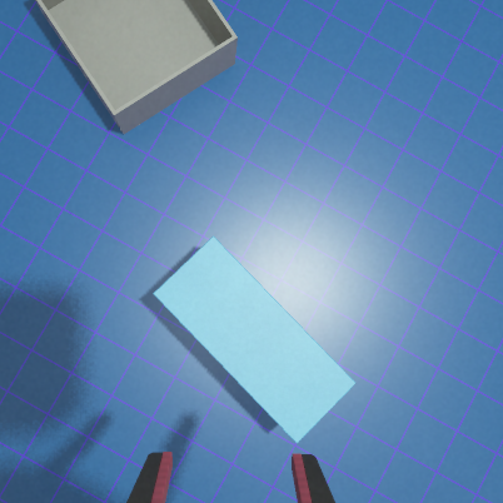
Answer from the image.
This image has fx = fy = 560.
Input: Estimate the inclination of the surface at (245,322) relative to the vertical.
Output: approximately 90 deg
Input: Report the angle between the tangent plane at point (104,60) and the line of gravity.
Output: approximately 90 deg
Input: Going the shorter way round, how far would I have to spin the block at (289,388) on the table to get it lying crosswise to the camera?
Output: approximately 46 deg
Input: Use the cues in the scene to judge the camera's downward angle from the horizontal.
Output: approximately 83 deg
